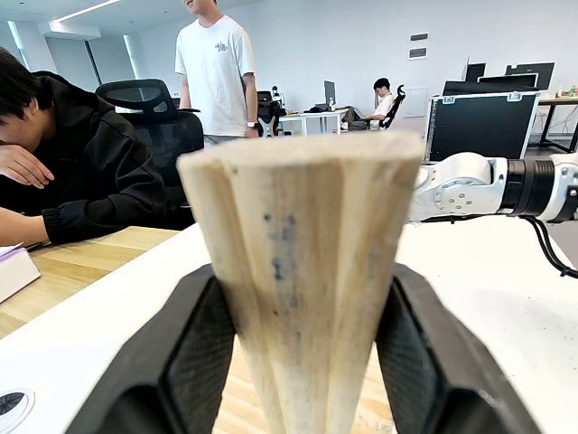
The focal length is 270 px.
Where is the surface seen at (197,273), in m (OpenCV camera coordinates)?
(-0.028, 0.010, 0.075)

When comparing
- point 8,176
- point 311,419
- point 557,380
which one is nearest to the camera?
point 311,419

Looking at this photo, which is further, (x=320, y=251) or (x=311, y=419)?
(x=311, y=419)

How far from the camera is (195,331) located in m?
0.061

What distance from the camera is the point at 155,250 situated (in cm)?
46.5

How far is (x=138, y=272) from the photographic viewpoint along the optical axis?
0.409m

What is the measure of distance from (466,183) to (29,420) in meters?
0.437

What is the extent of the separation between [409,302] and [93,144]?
0.882 m

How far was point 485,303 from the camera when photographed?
322 mm

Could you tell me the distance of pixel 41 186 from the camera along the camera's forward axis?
0.641 m

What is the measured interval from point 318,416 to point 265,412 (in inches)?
0.99

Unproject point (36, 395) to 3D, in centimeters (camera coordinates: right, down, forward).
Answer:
(-23.1, 13.9, 23.7)

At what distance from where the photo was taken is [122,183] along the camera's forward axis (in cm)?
72.1

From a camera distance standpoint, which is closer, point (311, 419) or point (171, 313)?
point (171, 313)

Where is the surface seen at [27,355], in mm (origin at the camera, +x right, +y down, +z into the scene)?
(-279, 121, 278)

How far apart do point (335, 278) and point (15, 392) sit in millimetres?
341

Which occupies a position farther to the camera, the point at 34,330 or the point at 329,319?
the point at 34,330

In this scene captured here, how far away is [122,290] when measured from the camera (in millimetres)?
373

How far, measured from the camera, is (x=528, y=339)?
0.277 m

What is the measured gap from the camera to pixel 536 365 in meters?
0.251

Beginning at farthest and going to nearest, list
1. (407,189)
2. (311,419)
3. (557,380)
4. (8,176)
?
1. (8,176)
2. (557,380)
3. (311,419)
4. (407,189)
